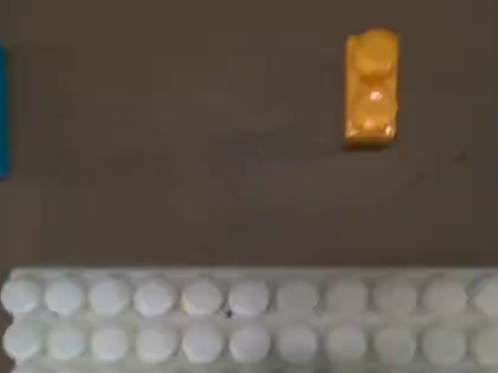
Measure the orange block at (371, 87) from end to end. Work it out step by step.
Actual size ≈ 6.9 cm
Opposite edges: (370, 145), (372, 30)
Size in the image = √((372 - 370)² + (145 - 30)²) = 115 px
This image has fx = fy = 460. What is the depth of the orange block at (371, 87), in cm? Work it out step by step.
Distance from the camera = focal length × actual size / size in the image = 460 × 6.9 / 115 = 27.6 cm
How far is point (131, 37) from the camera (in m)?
0.329
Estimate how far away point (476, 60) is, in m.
0.313
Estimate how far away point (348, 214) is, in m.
0.325
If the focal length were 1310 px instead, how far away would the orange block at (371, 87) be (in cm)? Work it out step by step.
Distance from the camera = focal length × actual size / size in the image = 1310 × 6.9 / 115 = 78.6 cm
